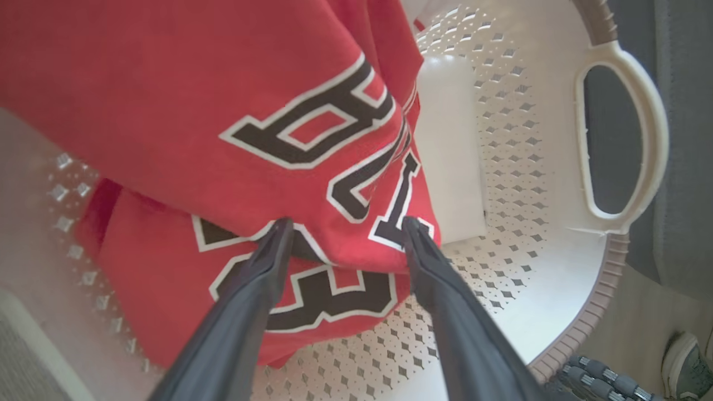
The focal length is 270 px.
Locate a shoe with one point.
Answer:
(685, 356)

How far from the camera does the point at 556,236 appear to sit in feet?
0.65

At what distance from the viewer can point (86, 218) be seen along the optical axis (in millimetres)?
111

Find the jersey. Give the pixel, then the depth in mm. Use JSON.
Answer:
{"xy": [222, 83], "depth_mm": 88}

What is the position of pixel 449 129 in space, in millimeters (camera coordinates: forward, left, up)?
(216, -75, 50)

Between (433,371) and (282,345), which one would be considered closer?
(282,345)

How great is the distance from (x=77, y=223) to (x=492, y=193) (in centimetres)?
26.7

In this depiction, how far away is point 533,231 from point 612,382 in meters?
0.29

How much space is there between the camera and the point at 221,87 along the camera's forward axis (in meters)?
0.09

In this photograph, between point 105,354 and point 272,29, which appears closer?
point 272,29

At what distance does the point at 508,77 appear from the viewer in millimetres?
179

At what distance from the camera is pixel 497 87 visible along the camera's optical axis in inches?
7.46

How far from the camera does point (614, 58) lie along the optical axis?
0.441 feet

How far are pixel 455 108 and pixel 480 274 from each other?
0.465 feet

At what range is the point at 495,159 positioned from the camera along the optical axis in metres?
0.22

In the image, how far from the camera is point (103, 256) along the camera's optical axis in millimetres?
116

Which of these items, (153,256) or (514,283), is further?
(514,283)

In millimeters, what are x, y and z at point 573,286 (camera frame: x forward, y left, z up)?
(185, -153, -66)
